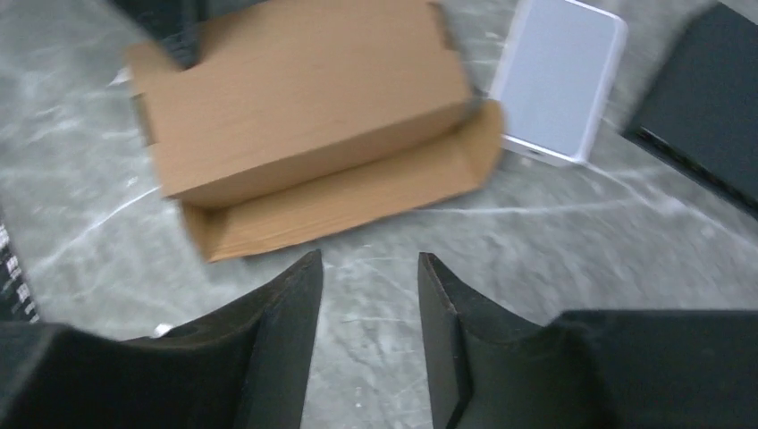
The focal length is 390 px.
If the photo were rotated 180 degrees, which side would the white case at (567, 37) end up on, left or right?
left
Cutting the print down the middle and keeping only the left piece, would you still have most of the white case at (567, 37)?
no
